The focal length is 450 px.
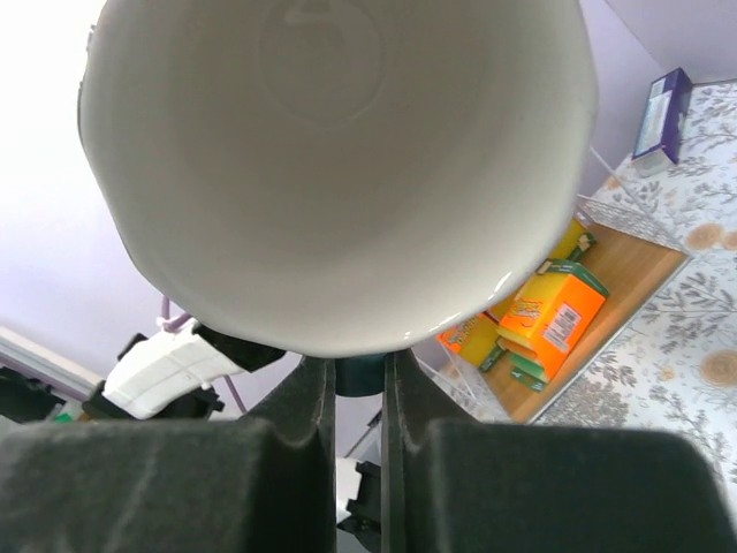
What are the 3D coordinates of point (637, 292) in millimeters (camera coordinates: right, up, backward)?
(330, -13, -552)

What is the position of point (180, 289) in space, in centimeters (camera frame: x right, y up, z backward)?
(-3.5, -0.1, -8.3)

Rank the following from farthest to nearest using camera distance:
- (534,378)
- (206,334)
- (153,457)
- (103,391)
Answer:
(534,378) → (103,391) → (206,334) → (153,457)

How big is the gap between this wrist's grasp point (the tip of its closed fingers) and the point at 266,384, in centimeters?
71.7

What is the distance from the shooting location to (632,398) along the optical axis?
1.593 ft

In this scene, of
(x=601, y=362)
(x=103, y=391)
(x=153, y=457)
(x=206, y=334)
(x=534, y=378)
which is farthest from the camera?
(x=534, y=378)

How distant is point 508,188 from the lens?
83mm

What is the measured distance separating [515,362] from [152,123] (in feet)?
2.032

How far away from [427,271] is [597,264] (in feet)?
2.057

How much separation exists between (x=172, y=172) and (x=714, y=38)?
32.32 inches

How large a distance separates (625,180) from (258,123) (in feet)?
2.511

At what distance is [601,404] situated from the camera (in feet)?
1.678

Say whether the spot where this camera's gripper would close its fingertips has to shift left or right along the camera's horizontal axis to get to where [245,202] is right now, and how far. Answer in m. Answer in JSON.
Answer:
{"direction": "left", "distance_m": 0.024}

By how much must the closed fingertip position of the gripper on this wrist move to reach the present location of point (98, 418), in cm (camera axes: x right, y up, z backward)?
(-26.1, -11.4, -28.5)

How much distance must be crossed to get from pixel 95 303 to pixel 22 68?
36.0cm

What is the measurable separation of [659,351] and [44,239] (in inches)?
34.42

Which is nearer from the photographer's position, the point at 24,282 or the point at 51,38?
the point at 51,38

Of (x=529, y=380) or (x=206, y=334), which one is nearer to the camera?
(x=206, y=334)

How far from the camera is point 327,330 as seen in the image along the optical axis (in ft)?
0.302

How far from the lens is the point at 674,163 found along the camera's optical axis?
644 millimetres

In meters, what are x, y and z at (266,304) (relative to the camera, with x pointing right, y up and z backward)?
(-0.021, -0.005, -0.092)

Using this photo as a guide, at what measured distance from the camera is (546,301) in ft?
1.864

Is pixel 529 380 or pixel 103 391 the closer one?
pixel 103 391

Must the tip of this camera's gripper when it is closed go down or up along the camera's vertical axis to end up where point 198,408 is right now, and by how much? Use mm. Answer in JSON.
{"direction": "down", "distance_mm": 121}

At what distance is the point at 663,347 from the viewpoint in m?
0.493

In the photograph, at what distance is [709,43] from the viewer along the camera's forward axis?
0.641 meters

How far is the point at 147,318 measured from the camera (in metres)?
0.770
